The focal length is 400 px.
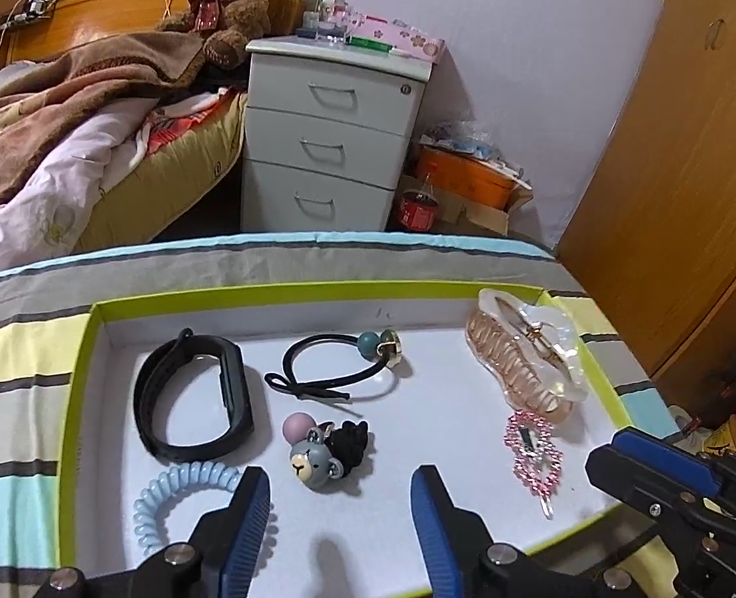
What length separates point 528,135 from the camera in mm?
1190

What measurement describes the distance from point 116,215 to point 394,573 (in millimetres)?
668

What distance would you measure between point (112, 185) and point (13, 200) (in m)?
0.210

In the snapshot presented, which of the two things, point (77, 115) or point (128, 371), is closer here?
point (128, 371)

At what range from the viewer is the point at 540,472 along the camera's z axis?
7.29 inches

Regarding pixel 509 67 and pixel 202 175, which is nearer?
pixel 202 175

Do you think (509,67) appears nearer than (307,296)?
No

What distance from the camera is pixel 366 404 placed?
19.4 cm

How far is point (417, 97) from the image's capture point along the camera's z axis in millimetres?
783

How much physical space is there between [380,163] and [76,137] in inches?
24.91

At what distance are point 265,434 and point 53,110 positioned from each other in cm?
77.6

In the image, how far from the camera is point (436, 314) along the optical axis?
0.245m

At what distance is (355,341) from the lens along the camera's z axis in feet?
0.728

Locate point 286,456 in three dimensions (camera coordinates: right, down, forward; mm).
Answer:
(-35, 68, 163)

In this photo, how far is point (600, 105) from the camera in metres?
1.058

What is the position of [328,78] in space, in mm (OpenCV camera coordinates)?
(-75, -483, 779)

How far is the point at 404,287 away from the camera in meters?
0.227

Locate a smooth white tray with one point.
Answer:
(397, 551)
